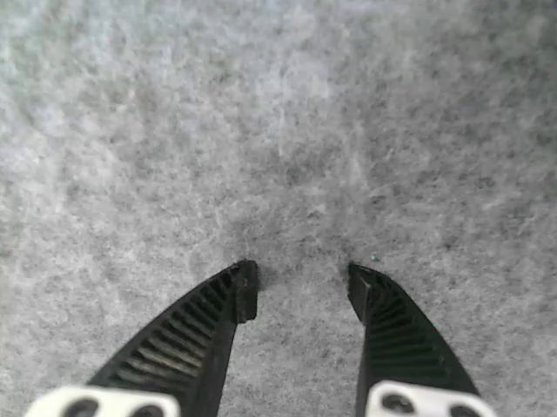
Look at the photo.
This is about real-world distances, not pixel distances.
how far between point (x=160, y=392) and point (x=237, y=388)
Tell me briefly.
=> Roughly 2.8 in in a straight line.
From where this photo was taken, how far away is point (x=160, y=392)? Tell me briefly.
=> The camera is 2.9 in from point (x=160, y=392).
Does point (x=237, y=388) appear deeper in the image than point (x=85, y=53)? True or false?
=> True.
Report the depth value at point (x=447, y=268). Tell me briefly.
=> It's roughly 4.6 in from the lens.
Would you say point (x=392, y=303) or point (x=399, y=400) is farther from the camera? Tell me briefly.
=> Point (x=392, y=303) is farther.
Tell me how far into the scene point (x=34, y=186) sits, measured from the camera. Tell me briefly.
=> The camera is 4.3 in from point (x=34, y=186).
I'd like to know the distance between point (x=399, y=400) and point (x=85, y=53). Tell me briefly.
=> Around 4.1 in, point to point.
